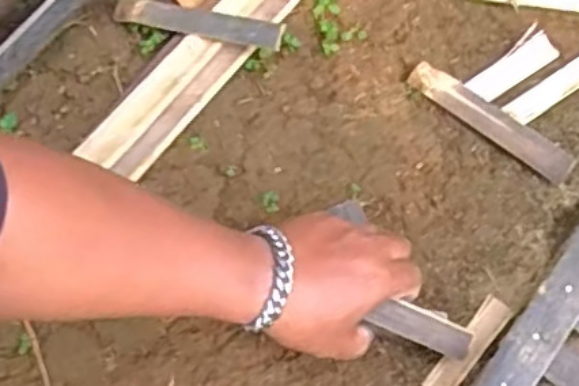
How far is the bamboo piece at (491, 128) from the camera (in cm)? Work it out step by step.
Endpoints: (412, 69), (569, 174)
True size ≈ 15.7 cm
Size in pixels = √((569 − 412)² + (174 − 69)²) = 189 px
Focal length ≈ 760 px
Depth = focal length × true size ÷ size in pixels = 760 × 15.7 ÷ 189 = 63.1 cm
